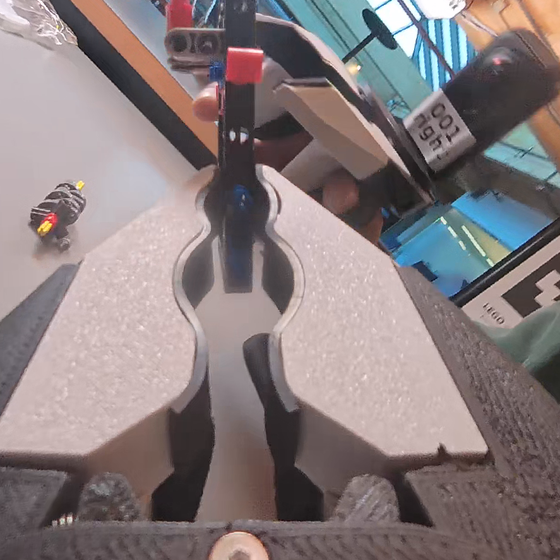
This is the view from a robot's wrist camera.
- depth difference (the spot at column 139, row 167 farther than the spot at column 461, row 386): 16.6 inches
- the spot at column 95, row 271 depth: 3.6 inches
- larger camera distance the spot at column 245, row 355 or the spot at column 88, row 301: the spot at column 245, row 355
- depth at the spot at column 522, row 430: 2.9 inches
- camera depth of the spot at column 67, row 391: 2.8 inches
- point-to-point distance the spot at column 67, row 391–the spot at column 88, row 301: 0.7 inches
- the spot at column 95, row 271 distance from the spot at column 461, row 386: 2.5 inches
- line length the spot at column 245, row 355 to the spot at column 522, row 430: 13.4 inches
